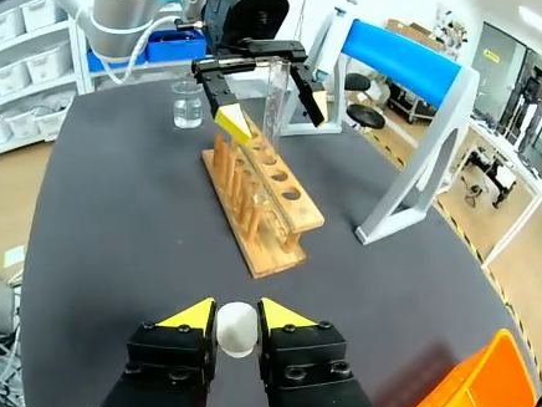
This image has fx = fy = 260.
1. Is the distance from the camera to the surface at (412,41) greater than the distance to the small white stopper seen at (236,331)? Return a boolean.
true
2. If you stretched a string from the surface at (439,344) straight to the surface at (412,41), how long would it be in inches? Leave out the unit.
16
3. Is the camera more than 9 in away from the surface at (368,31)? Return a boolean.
true
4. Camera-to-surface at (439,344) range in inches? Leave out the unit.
10
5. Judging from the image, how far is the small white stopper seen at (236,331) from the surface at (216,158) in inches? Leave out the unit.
13
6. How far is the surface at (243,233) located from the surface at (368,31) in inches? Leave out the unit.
14
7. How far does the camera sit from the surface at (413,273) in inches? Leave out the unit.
13
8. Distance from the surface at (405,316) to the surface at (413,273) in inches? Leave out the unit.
3
